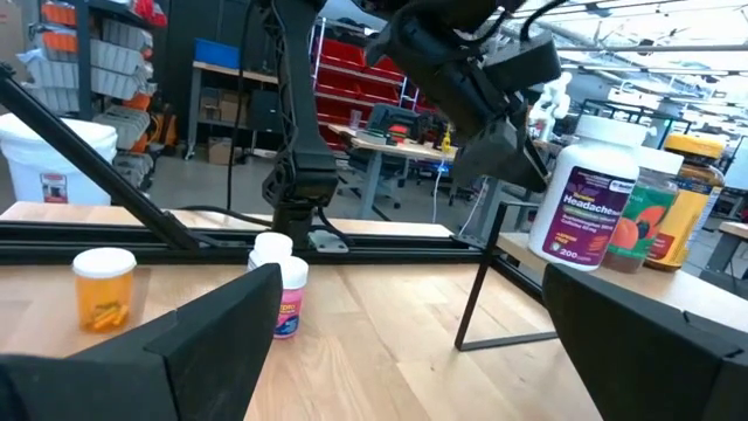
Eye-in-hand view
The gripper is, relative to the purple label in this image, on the left.
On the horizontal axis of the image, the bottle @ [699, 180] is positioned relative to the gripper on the right.
